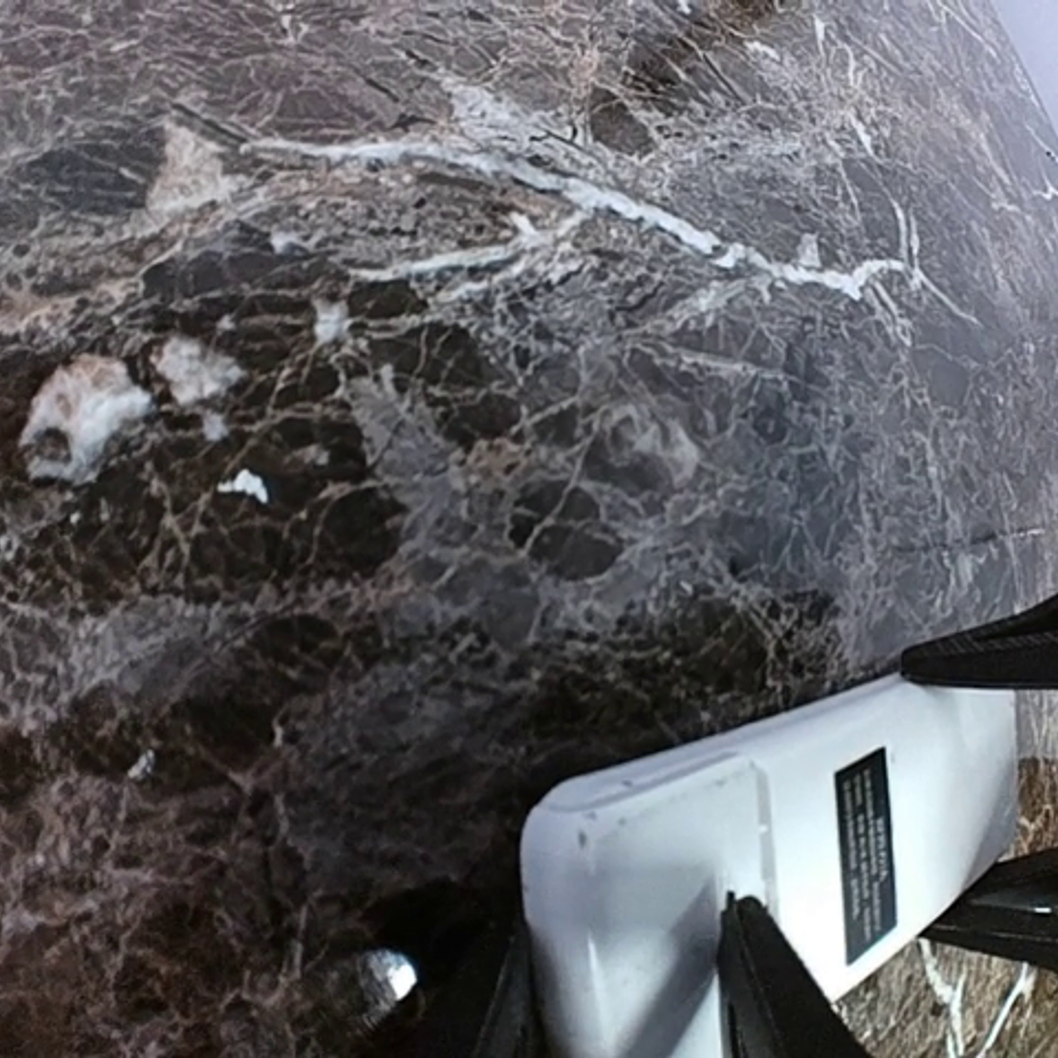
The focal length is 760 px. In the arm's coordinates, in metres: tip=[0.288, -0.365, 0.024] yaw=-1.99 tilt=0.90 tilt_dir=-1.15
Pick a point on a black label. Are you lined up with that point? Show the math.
Black label: at (862, 783)
Going straight down, the gripper lands at: (629, 933)
Gap right in the picture ≈ 0.048 m
Gap up in the picture ≈ 0.016 m
Picture right, in the arm's axes = (cos(yaw), sin(yaw)) = (cos(-1.99), sin(-1.99)) = (-0.407, -0.913)
Picture up, in the arm's axes = (-sin(yaw), cos(yaw)) = (0.913, -0.407)
Move = gap right × picture right + gap up × picture up = 0.048 × (-0.407, -0.913) + 0.016 × (0.913, -0.407) = (-0.005, -0.050) m
Goal = tip + move = (0.288, -0.365) + (-0.005, -0.050) = (0.283, -0.415) m
Length of the move = √((-0.005)² + (-0.050)²) = 0.050 m
Lined up (within 0.02 m)? 0.050 ≥ 0.02, so no
